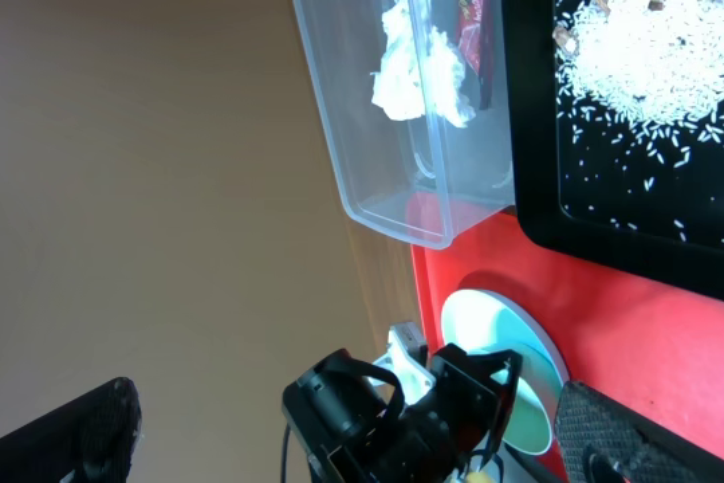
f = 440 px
The sideways correction needed to align the end effector with the tub at (x=390, y=148) is 1.9 inches to the right.
The distance from the camera to the tub at (x=390, y=148) comes out to 19.8 inches.
